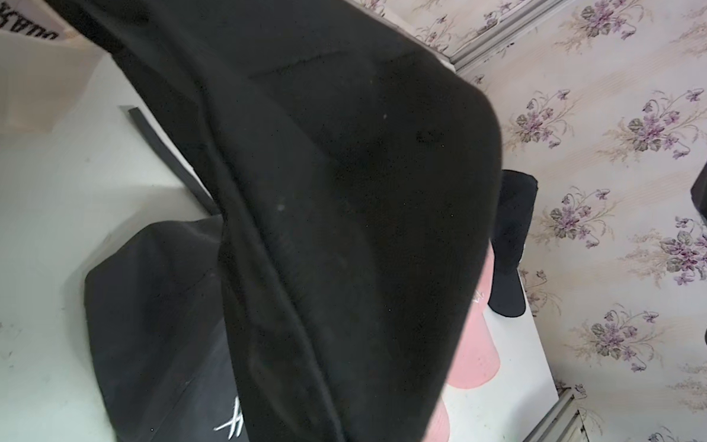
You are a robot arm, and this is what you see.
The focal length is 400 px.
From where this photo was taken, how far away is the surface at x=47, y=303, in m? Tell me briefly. The estimated depth of the surface at x=47, y=303 from the camera is 0.275 m.
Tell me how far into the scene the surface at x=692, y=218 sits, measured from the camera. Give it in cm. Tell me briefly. Looking through the camera, the surface at x=692, y=218 is about 70.1 cm away.
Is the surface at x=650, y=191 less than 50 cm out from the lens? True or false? false
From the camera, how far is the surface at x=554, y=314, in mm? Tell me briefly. From the viewpoint of this photo, the surface at x=554, y=314 is 862 mm away.
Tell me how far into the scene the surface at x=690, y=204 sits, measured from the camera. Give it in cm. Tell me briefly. The surface at x=690, y=204 is at a depth of 70.4 cm.
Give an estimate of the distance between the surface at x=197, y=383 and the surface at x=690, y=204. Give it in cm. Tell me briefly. The distance from the surface at x=197, y=383 to the surface at x=690, y=204 is 84.4 cm.
